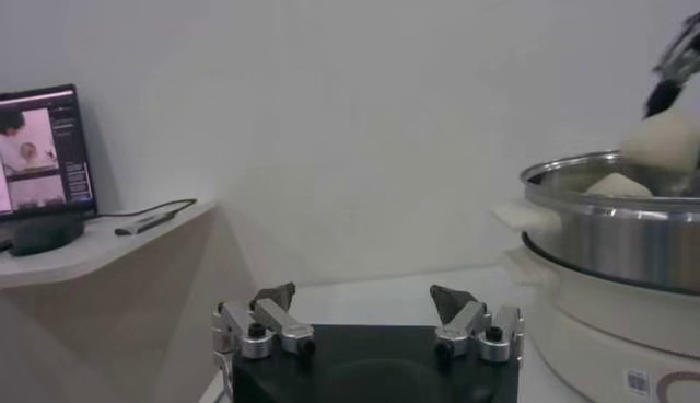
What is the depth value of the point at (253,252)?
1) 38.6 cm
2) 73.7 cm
2) 73.7 cm
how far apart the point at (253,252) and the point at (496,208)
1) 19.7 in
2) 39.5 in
1) 19.7 in
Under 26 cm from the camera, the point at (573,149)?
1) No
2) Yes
1) No
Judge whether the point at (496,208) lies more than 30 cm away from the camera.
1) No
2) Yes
2) Yes
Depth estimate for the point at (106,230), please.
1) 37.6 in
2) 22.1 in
2) 22.1 in
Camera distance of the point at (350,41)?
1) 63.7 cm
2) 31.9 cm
1) 63.7 cm
